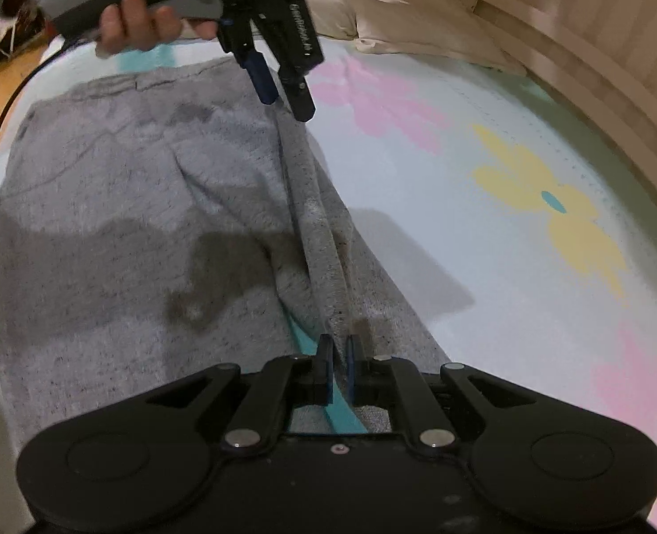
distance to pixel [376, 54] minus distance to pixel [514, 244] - 30.0 centimeters
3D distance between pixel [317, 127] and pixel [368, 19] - 52.5 centimeters
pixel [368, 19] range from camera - 66.5 centimeters
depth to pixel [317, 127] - 40.8 centimeters
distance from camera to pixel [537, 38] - 77.5 centimeters
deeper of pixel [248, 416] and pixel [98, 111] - pixel [98, 111]
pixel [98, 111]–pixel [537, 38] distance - 126.1 centimeters
